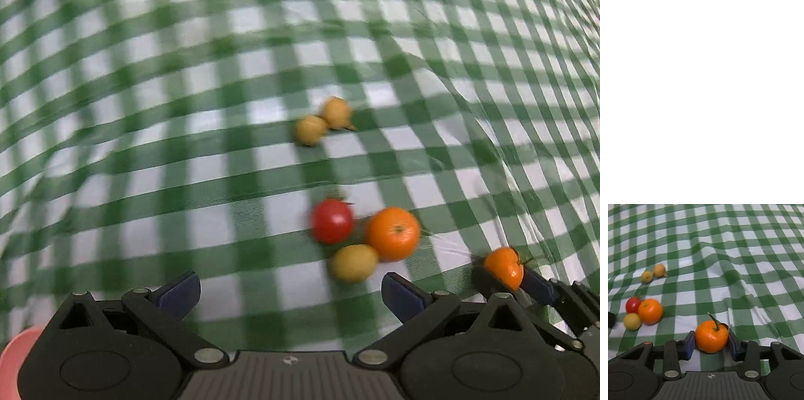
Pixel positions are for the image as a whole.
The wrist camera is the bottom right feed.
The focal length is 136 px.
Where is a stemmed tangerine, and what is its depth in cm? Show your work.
Location: (712, 338)
Opposite edges: (696, 327), (726, 344)
Size in the image = sqrt((726 - 696)^2 + (344 - 327)^2) = 34 px
Real size: about 3.4 cm
Distance = focal length * real size / size in the image = 136 * 3.4 / 34 = 13.6 cm
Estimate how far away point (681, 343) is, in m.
0.101
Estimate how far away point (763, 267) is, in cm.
26.0
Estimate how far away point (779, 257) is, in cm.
27.3
